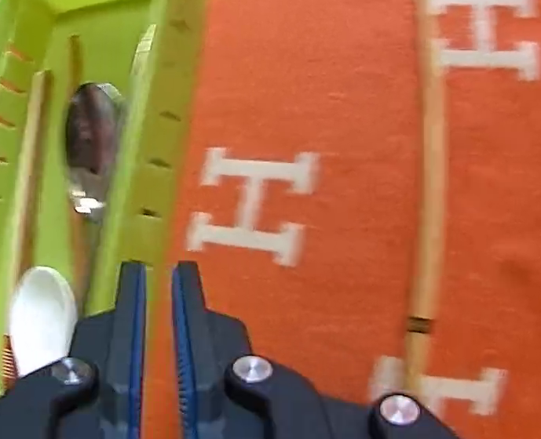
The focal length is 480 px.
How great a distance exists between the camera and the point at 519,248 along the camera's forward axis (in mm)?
156

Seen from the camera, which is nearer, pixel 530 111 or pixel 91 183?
pixel 530 111

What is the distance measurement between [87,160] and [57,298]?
0.216 feet

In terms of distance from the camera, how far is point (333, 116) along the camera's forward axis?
187 millimetres

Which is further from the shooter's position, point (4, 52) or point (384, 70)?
point (4, 52)

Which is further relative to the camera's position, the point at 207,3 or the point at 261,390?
the point at 207,3

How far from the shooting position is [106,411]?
0.074 meters

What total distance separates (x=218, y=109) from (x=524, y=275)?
0.468ft

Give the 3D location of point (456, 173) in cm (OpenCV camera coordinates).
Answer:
(6.9, -1.5, 16.8)

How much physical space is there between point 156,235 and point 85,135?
5.5 centimetres

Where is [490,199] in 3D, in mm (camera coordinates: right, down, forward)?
(81, -5, 162)

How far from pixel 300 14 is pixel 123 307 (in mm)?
154

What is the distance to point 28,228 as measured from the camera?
0.223m

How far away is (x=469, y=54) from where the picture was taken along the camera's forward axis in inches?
6.73

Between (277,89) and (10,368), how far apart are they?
7.35 inches

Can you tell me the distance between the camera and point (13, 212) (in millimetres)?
230

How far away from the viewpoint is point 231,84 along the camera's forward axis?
204 mm

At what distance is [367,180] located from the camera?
0.179 m

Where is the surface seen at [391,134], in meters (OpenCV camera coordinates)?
(0.047, -0.031, 0.178)

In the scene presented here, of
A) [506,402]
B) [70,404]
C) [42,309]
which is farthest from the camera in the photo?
[42,309]

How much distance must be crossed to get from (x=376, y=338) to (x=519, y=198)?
71 mm

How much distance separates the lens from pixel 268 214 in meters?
0.189

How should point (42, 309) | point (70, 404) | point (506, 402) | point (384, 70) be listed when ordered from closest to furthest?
point (70, 404) → point (506, 402) → point (384, 70) → point (42, 309)
